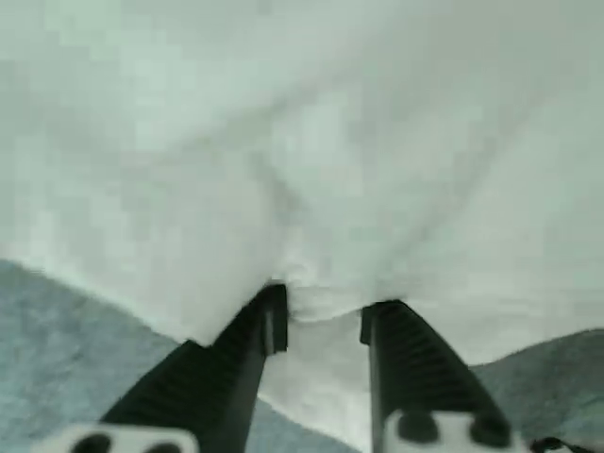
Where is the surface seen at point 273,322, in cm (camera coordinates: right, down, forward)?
(-1.0, 3.4, 15.0)

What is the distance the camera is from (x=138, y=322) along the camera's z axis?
0.13 m

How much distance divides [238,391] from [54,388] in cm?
5.6

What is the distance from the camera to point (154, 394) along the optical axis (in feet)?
0.36

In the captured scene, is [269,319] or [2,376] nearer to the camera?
[2,376]

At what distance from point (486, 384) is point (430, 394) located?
6.5 cm

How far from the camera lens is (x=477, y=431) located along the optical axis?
9.2 cm

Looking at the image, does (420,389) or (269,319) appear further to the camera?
(269,319)

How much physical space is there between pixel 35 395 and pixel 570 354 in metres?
0.18

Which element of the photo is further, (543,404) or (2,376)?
(543,404)

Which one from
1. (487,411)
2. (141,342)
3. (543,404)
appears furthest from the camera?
(543,404)

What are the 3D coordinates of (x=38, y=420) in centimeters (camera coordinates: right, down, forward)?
(-8.2, 6.0, 13.2)

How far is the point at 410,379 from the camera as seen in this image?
0.11 m

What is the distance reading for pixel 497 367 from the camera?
0.513 feet

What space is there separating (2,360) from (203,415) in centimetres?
6.0

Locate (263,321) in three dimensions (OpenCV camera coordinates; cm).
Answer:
(-1.3, 3.3, 14.8)

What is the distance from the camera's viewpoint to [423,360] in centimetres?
12.2

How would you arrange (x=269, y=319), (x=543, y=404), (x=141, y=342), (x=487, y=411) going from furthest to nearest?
1. (x=543, y=404)
2. (x=269, y=319)
3. (x=141, y=342)
4. (x=487, y=411)

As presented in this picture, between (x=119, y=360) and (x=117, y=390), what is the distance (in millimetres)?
14

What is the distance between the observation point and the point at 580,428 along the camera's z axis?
7.61 inches

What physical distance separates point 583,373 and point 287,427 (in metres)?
0.12

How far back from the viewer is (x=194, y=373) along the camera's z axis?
119mm

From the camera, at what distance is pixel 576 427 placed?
0.628ft
